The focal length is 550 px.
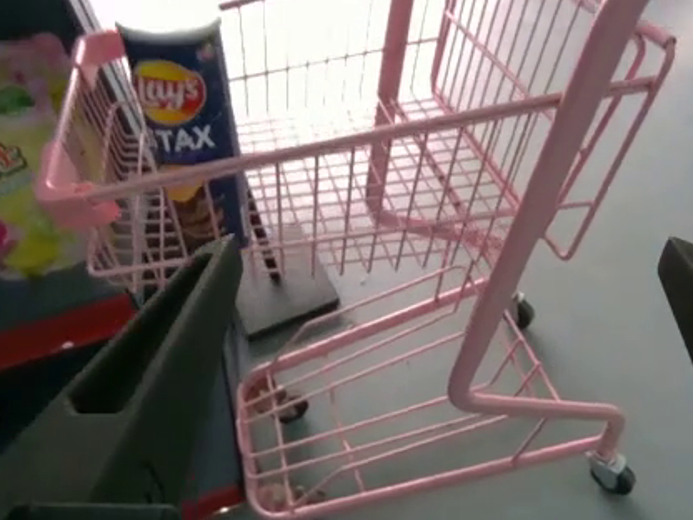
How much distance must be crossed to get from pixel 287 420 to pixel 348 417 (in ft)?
0.39

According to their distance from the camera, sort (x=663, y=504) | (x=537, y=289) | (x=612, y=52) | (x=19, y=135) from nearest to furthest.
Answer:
1. (x=612, y=52)
2. (x=19, y=135)
3. (x=663, y=504)
4. (x=537, y=289)

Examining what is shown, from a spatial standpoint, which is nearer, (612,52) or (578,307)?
(612,52)

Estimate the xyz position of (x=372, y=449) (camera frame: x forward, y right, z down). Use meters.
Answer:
(1.006, 0.050, 0.353)

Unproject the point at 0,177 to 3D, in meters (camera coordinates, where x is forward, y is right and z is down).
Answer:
(0.601, -0.352, -0.084)

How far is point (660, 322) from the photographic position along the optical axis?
44.82 inches

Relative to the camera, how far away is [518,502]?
93.3cm

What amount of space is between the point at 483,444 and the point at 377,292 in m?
0.43

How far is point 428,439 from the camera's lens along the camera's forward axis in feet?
3.34

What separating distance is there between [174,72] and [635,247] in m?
1.24

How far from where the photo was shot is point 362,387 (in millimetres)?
1112

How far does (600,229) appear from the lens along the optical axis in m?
1.34

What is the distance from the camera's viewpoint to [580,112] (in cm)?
36.3

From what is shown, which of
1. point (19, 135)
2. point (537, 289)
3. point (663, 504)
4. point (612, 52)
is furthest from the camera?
point (537, 289)

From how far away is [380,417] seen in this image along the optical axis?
1047 mm

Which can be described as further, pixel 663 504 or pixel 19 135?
pixel 663 504

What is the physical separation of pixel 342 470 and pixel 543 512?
0.36m

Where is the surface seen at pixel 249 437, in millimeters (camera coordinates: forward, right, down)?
(921, -159, 296)

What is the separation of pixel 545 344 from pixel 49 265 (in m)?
0.92

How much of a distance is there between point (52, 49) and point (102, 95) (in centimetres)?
10.9

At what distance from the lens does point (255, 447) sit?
0.97 meters

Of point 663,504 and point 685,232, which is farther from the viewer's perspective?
point 685,232

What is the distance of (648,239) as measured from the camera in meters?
1.31
